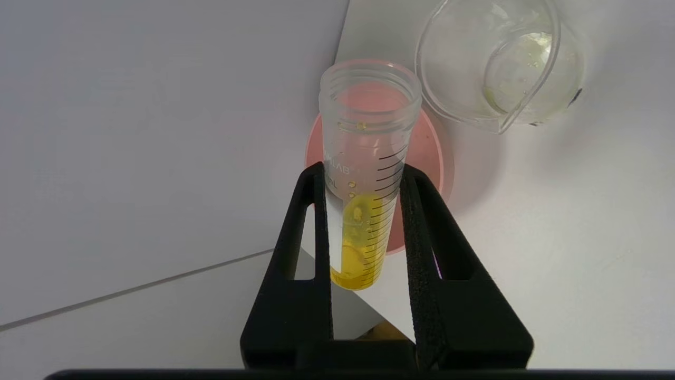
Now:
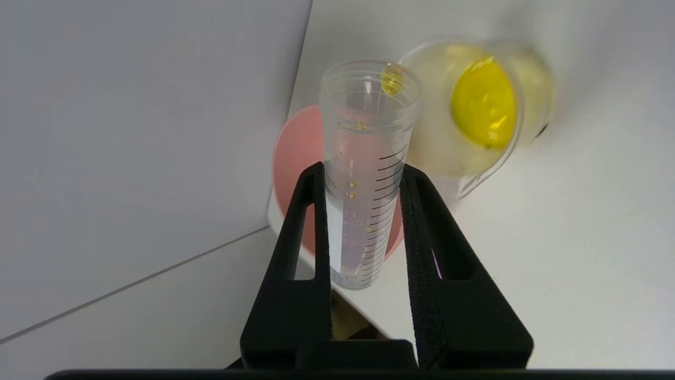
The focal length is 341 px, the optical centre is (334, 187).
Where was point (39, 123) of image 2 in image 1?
[101, 90]
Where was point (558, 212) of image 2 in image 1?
[603, 180]
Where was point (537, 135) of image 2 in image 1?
[571, 101]
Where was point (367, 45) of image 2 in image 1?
[395, 47]
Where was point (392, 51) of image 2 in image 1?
[419, 48]
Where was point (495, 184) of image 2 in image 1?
[532, 161]
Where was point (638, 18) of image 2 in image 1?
out of view
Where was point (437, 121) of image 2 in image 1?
[467, 106]
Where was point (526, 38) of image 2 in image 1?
[549, 14]
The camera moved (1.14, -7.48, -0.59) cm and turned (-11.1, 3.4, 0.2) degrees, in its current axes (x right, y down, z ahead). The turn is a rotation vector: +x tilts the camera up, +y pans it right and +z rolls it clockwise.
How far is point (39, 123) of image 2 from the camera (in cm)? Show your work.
Match in image 1: (101, 90)
Lens distortion: small
Corrected for the turn = (101, 90) rotated by (11.1, -3.4, -0.2) degrees = (49, 8)
Shift in y = 8 - 123 = -115 px
Pixels from centre = 8 - 187 = -179 px
Depth = (focal length * move down - pixels from centre * move ahead) / shift = (341 * (-7.48) - (-179) * (-0.59)) / (-115) = (-2550.68 - 105.61) / (-115) = -2656.29 / (-115) = 23.1 cm
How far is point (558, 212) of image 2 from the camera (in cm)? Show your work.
Match in image 1: (603, 180)
Lens distortion: small
Corrected for the turn = (603, 180) rotated by (11.1, -3.4, -0.2) degrees = (577, 114)
Shift in y = 114 - 212 = -98 px
Pixels from centre = 114 - 187 = -73 px
Depth = (focal length * move down - pixels from centre * move ahead) / shift = (341 * (-7.48) - (-73) * (-0.59)) / (-98) = (-2550.68 - 43.07) / (-98) = -2593.75 / (-98) = 26.5 cm
